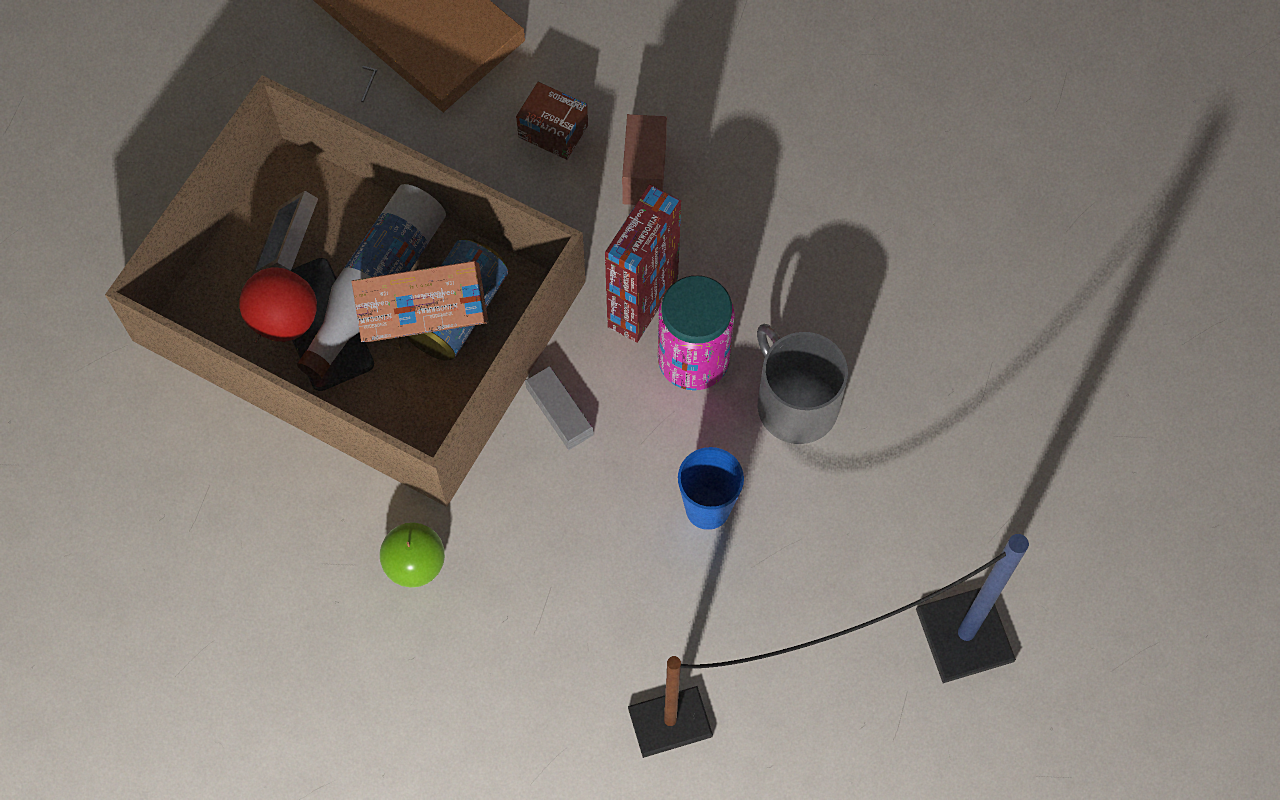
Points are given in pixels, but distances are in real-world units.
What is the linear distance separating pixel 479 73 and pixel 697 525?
1.958 feet

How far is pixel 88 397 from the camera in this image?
6.930ft

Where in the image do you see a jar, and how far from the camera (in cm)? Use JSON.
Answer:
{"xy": [695, 332], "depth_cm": 199.0}

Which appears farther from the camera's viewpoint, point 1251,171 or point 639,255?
point 1251,171

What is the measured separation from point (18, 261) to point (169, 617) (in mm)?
457

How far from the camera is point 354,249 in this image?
217.5 centimetres

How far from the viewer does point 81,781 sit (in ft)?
6.420

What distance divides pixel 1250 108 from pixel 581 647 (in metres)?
0.993

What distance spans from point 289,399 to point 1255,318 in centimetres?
105.0

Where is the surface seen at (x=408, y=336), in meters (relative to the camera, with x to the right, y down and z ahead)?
(-0.249, -0.068, 2.104)

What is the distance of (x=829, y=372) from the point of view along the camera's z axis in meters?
2.088

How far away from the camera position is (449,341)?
2.075m

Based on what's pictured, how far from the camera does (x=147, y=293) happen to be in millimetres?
2096

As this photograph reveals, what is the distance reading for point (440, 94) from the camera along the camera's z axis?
2.221 meters

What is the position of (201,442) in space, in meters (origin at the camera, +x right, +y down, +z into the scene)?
(-0.470, 0.046, 2.093)

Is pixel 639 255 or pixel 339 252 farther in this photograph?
pixel 339 252

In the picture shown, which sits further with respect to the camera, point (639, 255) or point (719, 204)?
point (719, 204)

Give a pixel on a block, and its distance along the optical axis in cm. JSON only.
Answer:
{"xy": [559, 407], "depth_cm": 208.1}

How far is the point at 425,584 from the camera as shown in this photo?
6.599ft
